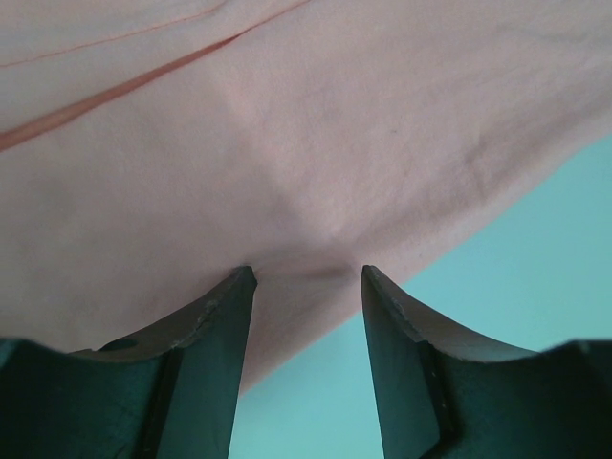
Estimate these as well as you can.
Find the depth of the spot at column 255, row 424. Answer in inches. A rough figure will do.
The camera is 6 inches from the spot at column 255, row 424.
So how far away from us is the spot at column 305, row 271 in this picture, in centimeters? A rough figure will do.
Approximately 15 centimeters.
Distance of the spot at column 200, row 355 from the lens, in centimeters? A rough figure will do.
Around 8 centimeters.
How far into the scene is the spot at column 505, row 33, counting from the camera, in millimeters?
171 millimeters from the camera.
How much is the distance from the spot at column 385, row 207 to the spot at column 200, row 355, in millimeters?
Approximately 109 millimeters.
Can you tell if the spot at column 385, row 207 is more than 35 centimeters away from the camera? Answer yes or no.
No.
